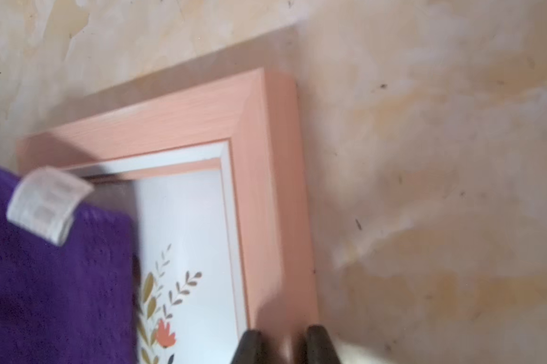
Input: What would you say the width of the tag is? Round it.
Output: 1 in
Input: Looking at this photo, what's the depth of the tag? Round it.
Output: 5 in
